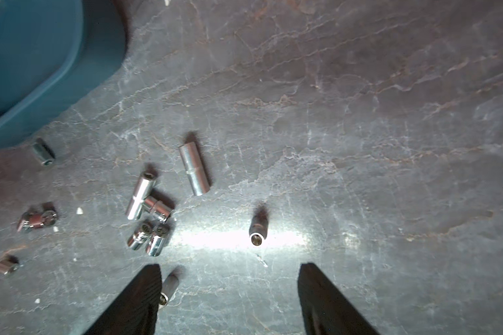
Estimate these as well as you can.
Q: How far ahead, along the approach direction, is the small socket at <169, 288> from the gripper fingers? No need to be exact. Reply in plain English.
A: Projected onto the approach axis, the distance from the fingertips to the small socket at <169, 288> comes to 0.09 m.
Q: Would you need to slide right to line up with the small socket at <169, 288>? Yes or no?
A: No.
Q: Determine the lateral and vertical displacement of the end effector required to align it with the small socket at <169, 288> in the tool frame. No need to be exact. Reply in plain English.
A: In gripper coordinates, pointing the fingers straight at the small socket at <169, 288> calls for a shift of 0.06 m left and 0.14 m down.
